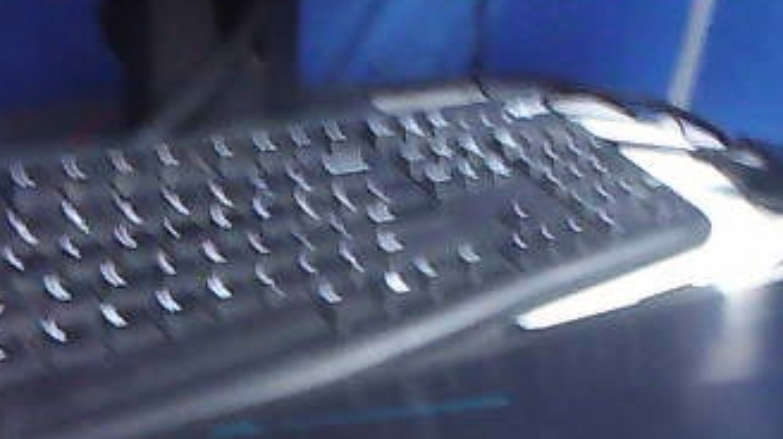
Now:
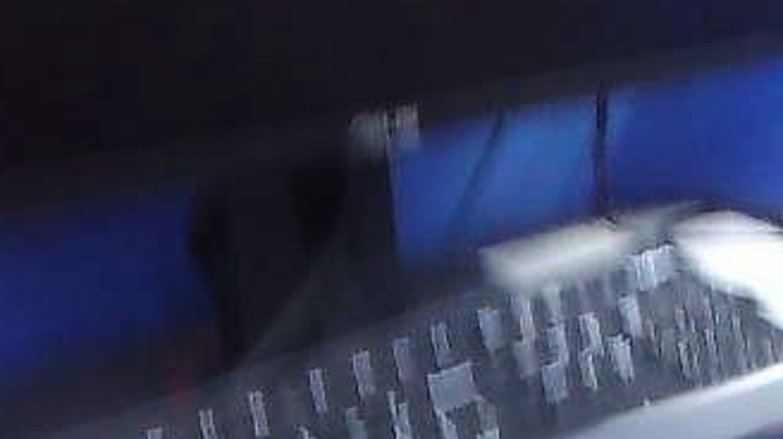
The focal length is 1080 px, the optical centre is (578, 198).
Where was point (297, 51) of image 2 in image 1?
out of view
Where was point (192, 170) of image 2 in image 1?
out of view
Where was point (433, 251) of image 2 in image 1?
[318, 83]
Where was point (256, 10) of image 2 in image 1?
out of view
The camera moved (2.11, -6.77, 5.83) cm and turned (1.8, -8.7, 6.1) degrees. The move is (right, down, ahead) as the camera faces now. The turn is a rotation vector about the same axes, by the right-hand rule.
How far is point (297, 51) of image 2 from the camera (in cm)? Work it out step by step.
Match in image 1: out of view, so can't triangulate
Depth ≈ 36.7 cm
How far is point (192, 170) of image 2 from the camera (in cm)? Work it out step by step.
Match in image 1: out of view, so can't triangulate
Depth ≈ 35.7 cm
